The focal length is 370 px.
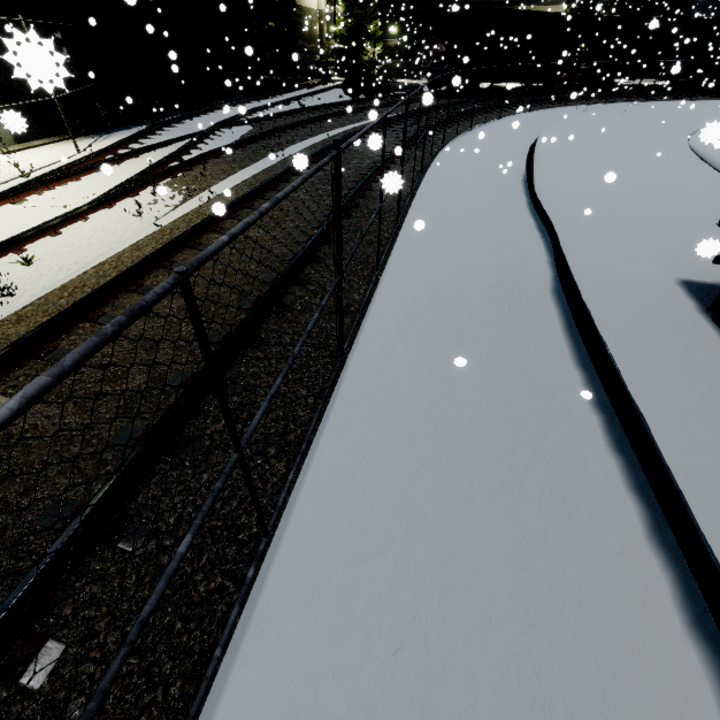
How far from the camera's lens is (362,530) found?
2703 millimetres

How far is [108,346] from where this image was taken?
4099 mm

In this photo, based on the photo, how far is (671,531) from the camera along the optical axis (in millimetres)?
3091

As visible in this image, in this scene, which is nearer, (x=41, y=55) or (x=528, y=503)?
(x=41, y=55)

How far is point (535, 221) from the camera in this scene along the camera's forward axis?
8.39 m

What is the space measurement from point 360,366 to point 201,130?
1321cm

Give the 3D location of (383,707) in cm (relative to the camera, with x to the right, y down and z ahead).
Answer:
(13, 188, 199)

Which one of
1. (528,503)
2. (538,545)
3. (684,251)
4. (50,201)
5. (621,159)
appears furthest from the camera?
(621,159)

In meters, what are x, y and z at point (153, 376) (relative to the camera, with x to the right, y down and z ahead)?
(-2.11, 0.17, 3.75)

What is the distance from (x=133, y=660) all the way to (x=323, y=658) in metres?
1.06

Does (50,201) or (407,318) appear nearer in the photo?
(407,318)

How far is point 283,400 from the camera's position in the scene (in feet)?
11.8

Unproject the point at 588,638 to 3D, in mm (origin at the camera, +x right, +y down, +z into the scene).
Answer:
(1565, 1913, 2533)

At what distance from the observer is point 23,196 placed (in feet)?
25.4

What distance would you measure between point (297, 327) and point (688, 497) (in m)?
3.92

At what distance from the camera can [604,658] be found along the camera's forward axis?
96.4 inches

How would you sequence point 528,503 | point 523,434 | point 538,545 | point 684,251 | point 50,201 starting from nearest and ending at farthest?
point 538,545 → point 528,503 → point 523,434 → point 684,251 → point 50,201

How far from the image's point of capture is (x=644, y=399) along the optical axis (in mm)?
3594

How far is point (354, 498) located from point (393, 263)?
4174 mm

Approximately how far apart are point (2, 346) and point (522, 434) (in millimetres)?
5722

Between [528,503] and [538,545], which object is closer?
[538,545]

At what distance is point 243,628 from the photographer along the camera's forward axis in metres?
2.26

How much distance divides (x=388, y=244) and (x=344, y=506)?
15.8 ft
